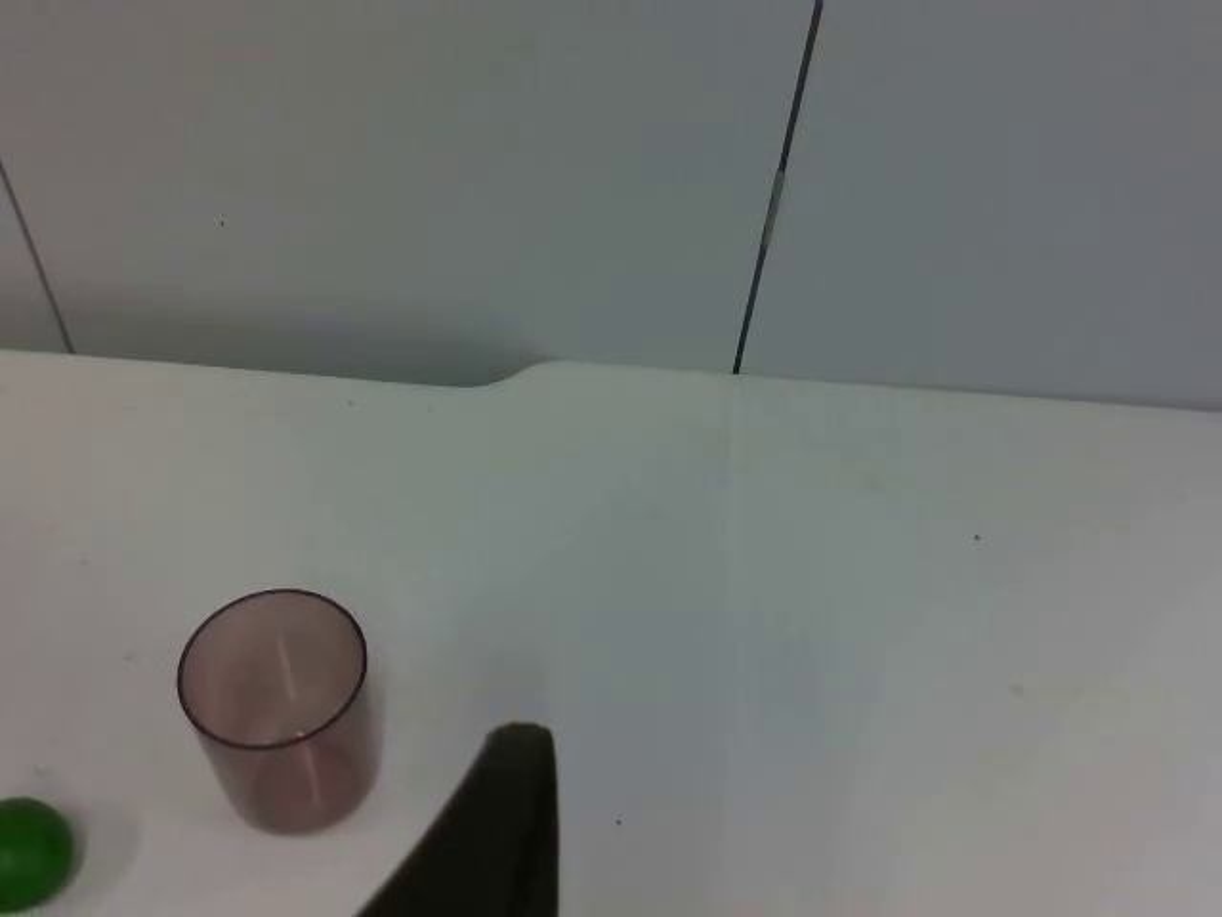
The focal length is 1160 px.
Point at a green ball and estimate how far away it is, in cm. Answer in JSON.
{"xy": [35, 835], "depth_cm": 46.0}
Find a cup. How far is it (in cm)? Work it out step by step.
Pixel: (273, 698)
Edges: (265, 590), (286, 832)
Apparent span = √((286 − 265)² + (832 − 590)²) = 243 px
Real span ≈ 10.5 cm
Distance from the camera = focal length × real span / apparent span = 1160 × 10.5 / 243 = 50.1 cm
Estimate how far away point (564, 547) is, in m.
0.621
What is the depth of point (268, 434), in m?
0.658
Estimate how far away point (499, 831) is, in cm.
9.1
